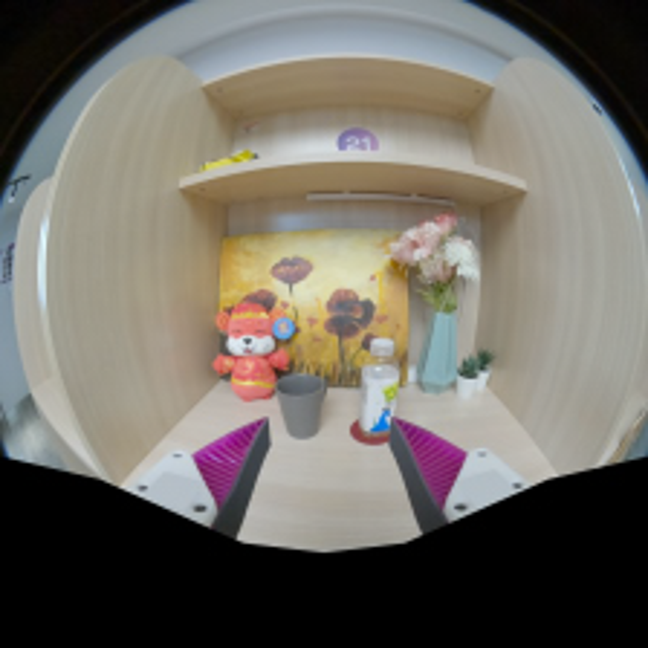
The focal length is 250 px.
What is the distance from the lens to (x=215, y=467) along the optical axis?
0.094 metres

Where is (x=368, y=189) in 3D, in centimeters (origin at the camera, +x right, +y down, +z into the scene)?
(11.0, -33.5, 56.6)

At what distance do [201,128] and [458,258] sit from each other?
0.684 m

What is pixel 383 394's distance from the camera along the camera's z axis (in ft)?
1.326

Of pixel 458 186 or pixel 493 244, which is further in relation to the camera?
pixel 493 244

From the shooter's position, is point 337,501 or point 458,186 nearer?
point 337,501

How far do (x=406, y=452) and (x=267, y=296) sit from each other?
57.5cm

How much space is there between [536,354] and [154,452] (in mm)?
770

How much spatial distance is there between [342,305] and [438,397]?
33.1cm

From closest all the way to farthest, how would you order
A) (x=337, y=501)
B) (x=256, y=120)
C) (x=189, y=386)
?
(x=337, y=501), (x=189, y=386), (x=256, y=120)

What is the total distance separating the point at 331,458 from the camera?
385 mm

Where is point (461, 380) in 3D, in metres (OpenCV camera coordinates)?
(0.328, 0.138, 0.535)

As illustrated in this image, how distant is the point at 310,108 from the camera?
559 millimetres

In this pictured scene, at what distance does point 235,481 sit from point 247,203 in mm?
729

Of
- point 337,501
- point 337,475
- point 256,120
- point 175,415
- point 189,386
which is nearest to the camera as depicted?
point 337,501

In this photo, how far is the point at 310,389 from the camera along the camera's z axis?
1.564 ft

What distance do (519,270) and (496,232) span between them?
0.470ft

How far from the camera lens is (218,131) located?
510 millimetres

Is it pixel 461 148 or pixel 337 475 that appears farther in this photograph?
pixel 461 148

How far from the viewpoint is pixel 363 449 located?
1.326ft

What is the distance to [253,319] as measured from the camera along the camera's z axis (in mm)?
553

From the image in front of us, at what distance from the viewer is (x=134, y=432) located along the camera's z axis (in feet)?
1.037

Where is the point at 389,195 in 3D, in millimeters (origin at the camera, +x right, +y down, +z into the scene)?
(166, -331, 581)
